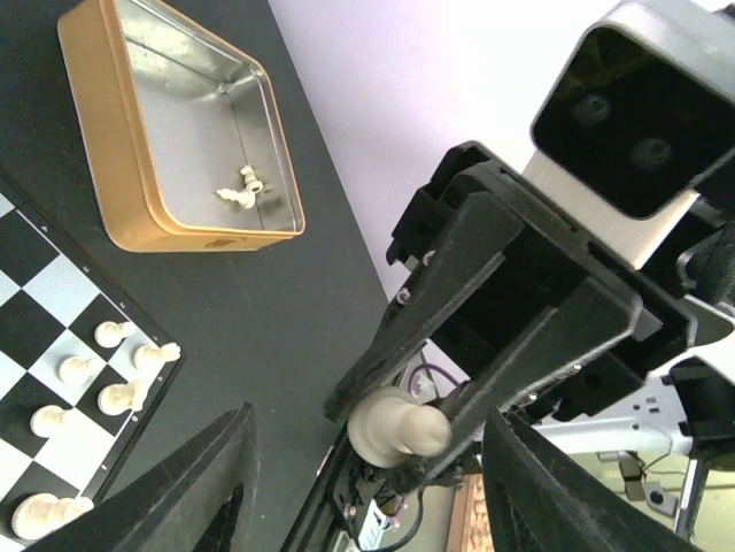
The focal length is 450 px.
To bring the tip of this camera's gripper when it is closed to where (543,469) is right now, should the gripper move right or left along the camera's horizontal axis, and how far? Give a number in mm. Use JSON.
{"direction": "right", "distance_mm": 25}

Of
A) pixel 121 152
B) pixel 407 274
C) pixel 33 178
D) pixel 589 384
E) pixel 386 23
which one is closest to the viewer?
pixel 589 384

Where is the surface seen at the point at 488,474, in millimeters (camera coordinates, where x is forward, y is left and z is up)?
(92, -25, -40)

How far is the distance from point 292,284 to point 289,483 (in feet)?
0.676

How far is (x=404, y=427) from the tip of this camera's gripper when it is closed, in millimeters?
8

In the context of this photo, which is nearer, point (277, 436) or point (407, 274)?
point (277, 436)

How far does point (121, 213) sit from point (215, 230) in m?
0.062

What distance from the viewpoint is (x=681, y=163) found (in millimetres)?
108

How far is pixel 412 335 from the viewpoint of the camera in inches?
4.56

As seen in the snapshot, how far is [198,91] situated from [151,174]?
0.620 ft

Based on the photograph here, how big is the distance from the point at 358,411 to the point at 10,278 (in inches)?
8.93

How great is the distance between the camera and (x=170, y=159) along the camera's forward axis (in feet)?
1.253

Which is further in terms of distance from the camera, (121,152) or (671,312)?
(121,152)

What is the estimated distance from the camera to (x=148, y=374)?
0.295m

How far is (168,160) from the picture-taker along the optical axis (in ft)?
1.242

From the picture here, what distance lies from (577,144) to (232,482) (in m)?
0.117

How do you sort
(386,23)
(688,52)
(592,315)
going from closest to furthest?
1. (688,52)
2. (592,315)
3. (386,23)

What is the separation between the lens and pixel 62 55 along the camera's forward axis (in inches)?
12.35

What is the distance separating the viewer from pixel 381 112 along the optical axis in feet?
2.317

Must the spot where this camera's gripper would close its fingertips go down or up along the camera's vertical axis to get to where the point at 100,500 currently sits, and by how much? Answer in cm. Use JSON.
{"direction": "down", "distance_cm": 9.1}

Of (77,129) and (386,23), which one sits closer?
(77,129)

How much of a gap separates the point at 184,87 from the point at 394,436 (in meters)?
0.424

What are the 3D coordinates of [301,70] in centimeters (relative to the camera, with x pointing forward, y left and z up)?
(71.5, 10.9, 33.2)

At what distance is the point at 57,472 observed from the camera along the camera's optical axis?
23.2cm

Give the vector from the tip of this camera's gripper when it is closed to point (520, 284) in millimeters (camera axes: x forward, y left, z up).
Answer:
(54, -50, 31)

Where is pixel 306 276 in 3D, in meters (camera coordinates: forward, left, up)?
(0.540, 0.076, 0.003)

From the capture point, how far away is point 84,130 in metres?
0.311
